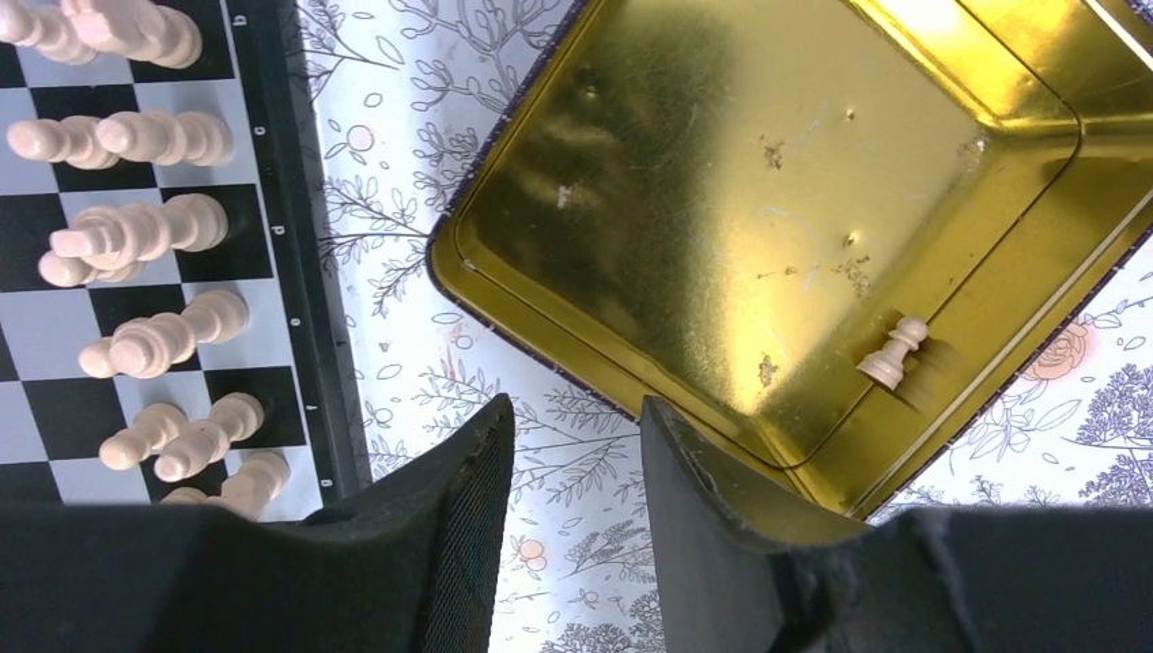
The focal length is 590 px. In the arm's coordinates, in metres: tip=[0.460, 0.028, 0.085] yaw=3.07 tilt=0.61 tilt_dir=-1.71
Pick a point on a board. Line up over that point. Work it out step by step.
Board: pixel (65, 408)
Spot straight below the gripper: (573, 348)
Error right in the image ≈ -0.183 m
Error up in the image ≈ -0.022 m
Image right, in the arm's axes = (cos(yaw), sin(yaw)) = (cos(3.07), sin(3.07)) = (-0.997, 0.072)
Image up, in the arm's axes = (-sin(yaw), cos(yaw)) = (-0.072, -0.997)
Move = error right × image right + error up × image up = -0.183 × (-0.997, 0.072) + (-0.022) × (-0.072, -0.997) = (0.184, 0.009) m
Goal = tip + move = (0.460, 0.028) + (0.184, 0.009) = (0.644, 0.037) m
Length of the move = √(0.184² + 0.009²) = 0.184 m
Already lined up (within 0.02 m)? 0.184 ≥ 0.02, so no
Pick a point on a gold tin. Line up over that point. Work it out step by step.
Gold tin: pixel (782, 173)
Spot straight below the gripper: (573, 348)
Error right in the image ≈ 0.077 m
Error up in the image ≈ 0.056 m
Image right, in the arm's axes = (cos(yaw), sin(yaw)) = (cos(3.07), sin(3.07)) = (-0.997, 0.072)
Image up, in the arm's axes = (-sin(yaw), cos(yaw)) = (-0.072, -0.997)
Move = error right × image right + error up × image up = 0.077 × (-0.997, 0.072) + 0.056 × (-0.072, -0.997) = (-0.081, -0.050) m
Goal = tip + move = (0.460, 0.028) + (-0.081, -0.050) = (0.379, -0.022) m
Length of the move = √((-0.081)² + (-0.050)²) = 0.095 m
Already lined up (within 0.02 m)? 0.095 ≥ 0.02, so no
